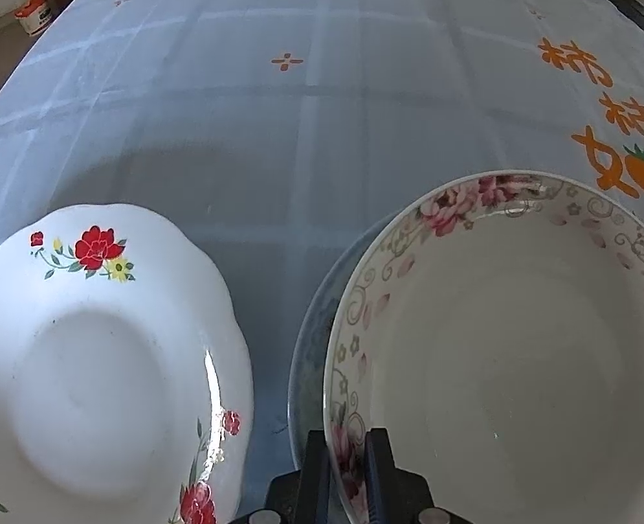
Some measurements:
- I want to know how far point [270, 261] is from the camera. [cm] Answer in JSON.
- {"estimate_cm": 18}
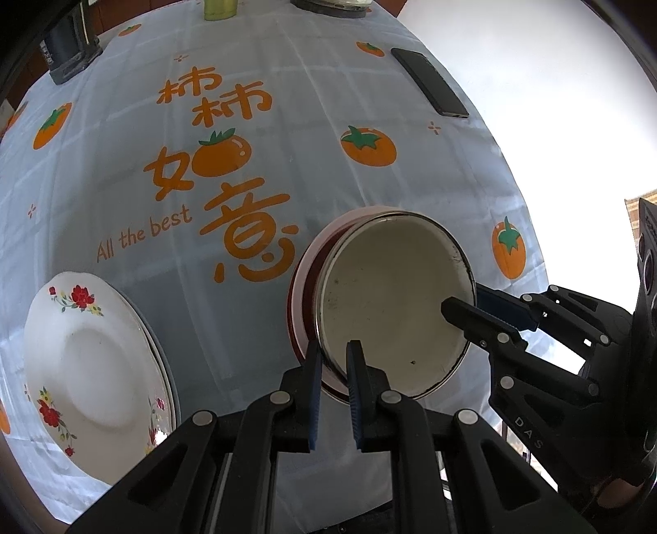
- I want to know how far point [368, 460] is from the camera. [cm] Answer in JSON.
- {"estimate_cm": 20}
